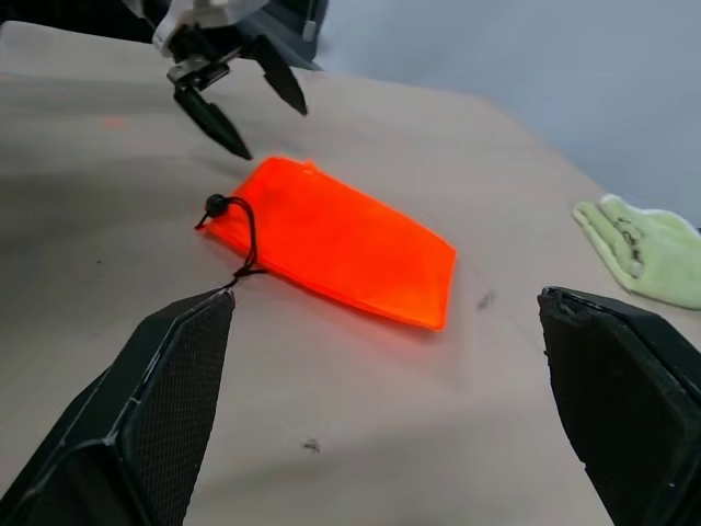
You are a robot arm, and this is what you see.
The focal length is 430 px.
Estimate the distance between the camera and the spot at (643, 350). Use inches.
2.6in
How far is the spot at (439, 395) from me, looking through this camera in inches?
11.1in
i need the depth for the spot at (216, 246)
Use inches.
13.0in
How far is the spot at (644, 290) away from the spot at (643, 350) in inches?
17.4in
Tell me the distance from the viewpoint to the spot at (198, 254). Use inches.
12.5in
Estimate the distance between the camera and the spot at (315, 277). Use inches.
12.0in
